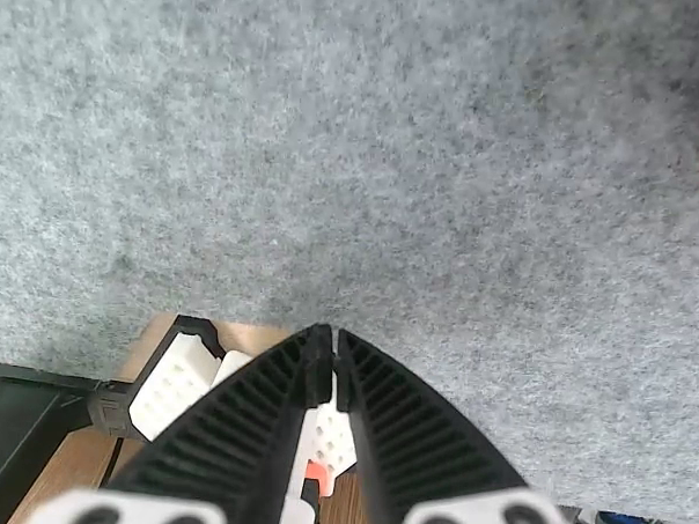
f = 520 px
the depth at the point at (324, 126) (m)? 0.171 m from the camera.
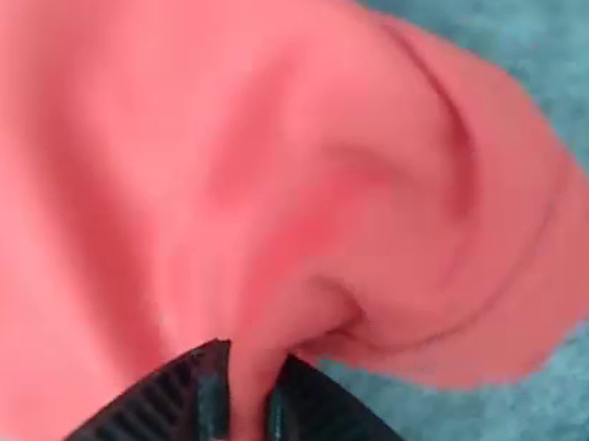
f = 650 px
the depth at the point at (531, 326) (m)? 0.140 m from the camera.
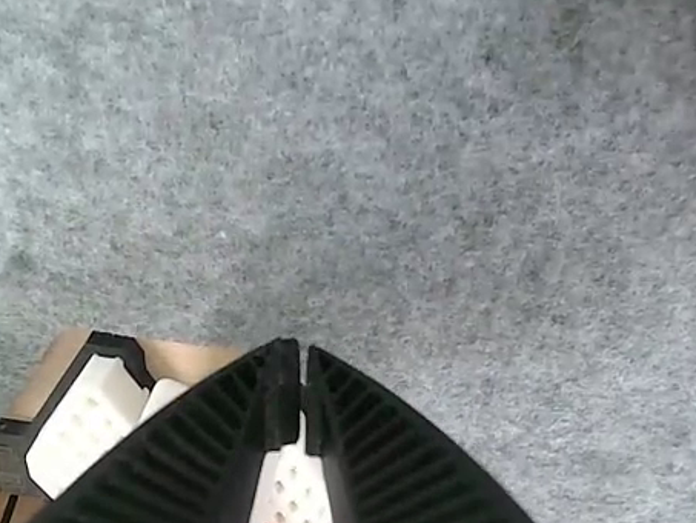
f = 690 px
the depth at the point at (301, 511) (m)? 0.242 m from the camera.
